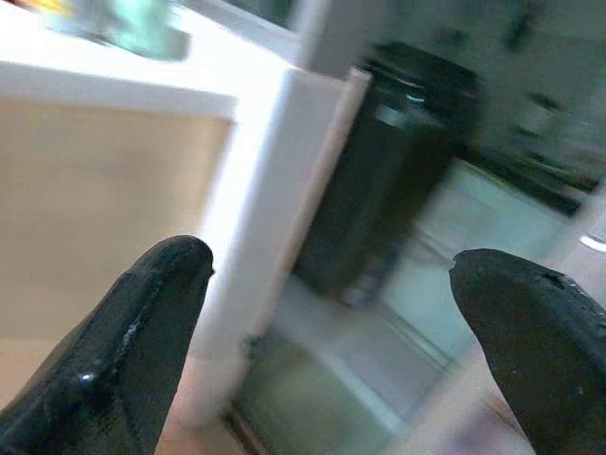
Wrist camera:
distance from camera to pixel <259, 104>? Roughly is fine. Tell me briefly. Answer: Close to 485 millimetres.
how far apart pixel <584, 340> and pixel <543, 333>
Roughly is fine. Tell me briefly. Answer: Close to 8 millimetres.
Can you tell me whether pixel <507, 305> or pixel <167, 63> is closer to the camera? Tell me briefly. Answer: Pixel <507, 305> is nearer the lens.
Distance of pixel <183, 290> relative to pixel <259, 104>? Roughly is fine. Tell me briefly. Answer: Around 438 millimetres.
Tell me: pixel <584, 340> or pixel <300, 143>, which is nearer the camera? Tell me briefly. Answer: Pixel <584, 340> is nearer.
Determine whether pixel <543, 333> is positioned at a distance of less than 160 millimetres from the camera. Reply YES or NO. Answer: YES
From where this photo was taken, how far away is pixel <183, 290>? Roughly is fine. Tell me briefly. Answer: About 80 millimetres from the camera.
